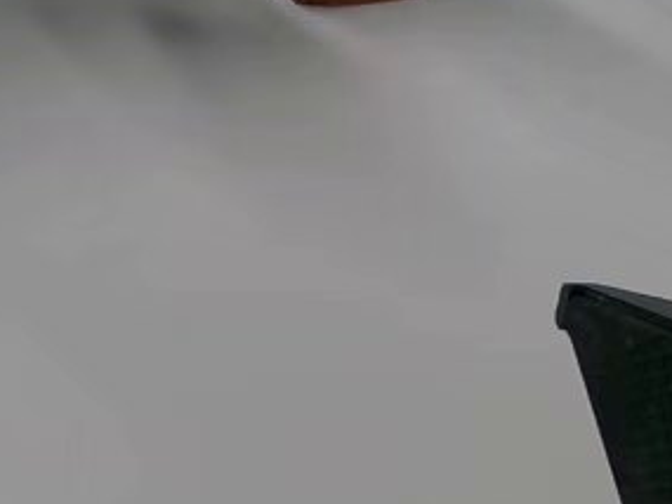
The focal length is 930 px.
Query: Given the point at [340, 441] and the point at [12, 1], return the one closer to the camera. Reply in plain English.
Result: Of the point at [340, 441] and the point at [12, 1], the camera is closer to the point at [340, 441].
Query: Tell me the distance from the viewpoint to the point at [387, 43]. Reply in plain English.
Result: The z-distance from the camera to the point at [387, 43] is 12.9 inches.
Query: If you stretched a string from the point at [284, 52] straight to the point at [569, 69], how long would it be? Reply in plain English.
Result: Straight-line distance, the point at [284, 52] to the point at [569, 69]: 3.7 inches.
Query: What distance separates the point at [43, 45] from the point at [340, 441]? Reply in plain English.
Result: A string stretched from the point at [43, 45] to the point at [340, 441] would measure 7.2 inches.
Query: What's the z-distance of the point at [239, 3] from the camera? Reply in plain English.
Result: The camera sees the point at [239, 3] at a depth of 13.3 inches.
Query: Work out how far the point at [284, 52] is from the camera's viewpoint. Reply in plain English.
Result: In camera coordinates, the point at [284, 52] has a depth of 12.4 inches.
Query: Say the depth of the point at [569, 69]. Reply in plain English.
Result: The point at [569, 69] lies at roughly 12.8 inches from the camera.
